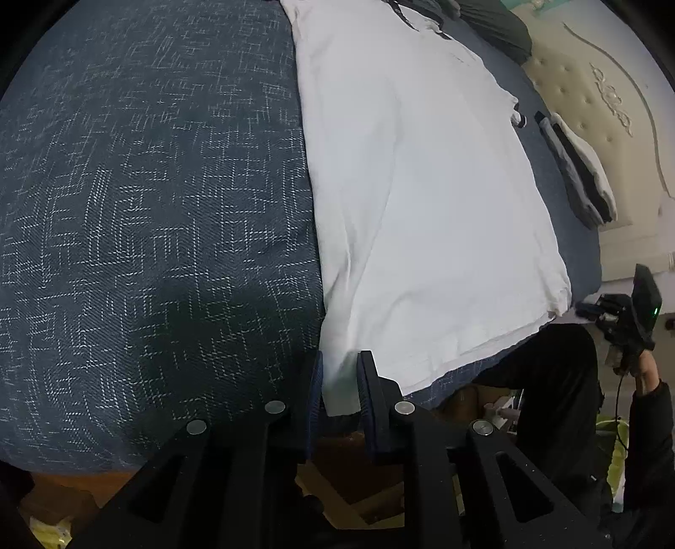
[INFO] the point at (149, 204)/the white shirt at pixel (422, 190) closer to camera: point at (149, 204)
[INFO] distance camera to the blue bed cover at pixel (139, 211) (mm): 99
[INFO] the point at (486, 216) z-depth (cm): 23.7
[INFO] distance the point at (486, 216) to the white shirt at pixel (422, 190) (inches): 3.9
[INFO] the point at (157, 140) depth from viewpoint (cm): 10.4
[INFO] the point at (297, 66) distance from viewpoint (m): 0.156
